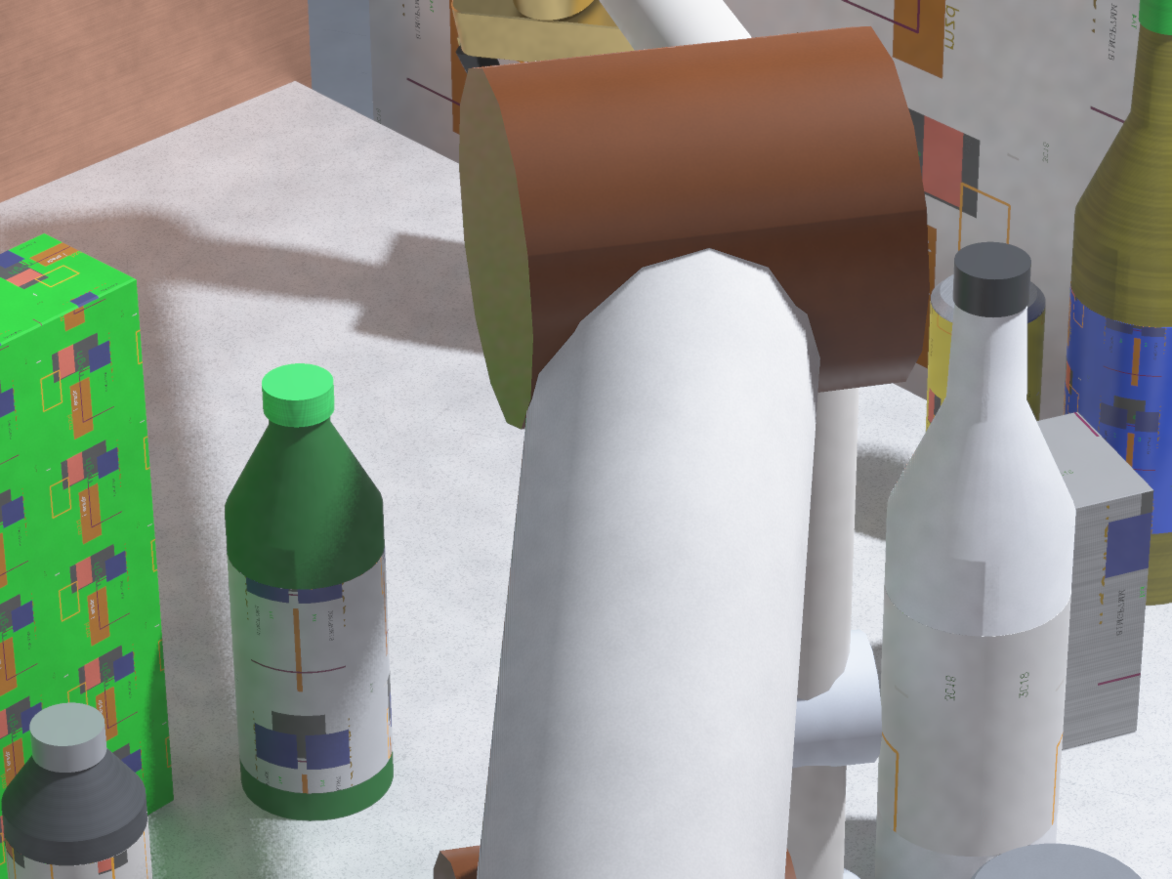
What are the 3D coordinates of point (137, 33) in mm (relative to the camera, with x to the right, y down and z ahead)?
(-247, -223, 2393)

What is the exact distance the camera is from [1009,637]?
1742 millimetres

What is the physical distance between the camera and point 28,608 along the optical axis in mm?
1789

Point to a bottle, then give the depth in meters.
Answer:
(74,804), 1.741 meters

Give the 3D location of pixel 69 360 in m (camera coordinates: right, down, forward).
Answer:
(-0.208, -0.032, 1.753)

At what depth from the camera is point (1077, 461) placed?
1893mm

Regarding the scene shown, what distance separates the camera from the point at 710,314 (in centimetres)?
119.3

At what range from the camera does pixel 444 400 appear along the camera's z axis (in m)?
2.19

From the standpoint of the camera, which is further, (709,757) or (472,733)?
(472,733)

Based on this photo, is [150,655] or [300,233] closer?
[150,655]

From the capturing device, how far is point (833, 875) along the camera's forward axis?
5.775 ft

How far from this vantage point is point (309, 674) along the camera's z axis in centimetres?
184.9

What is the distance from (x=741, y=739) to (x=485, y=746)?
805 millimetres

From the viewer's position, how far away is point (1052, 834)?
1.82m

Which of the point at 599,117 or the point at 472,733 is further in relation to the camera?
the point at 472,733

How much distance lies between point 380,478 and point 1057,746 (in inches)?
18.00

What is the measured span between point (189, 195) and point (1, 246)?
0.366 ft

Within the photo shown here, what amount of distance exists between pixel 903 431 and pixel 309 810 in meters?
0.42
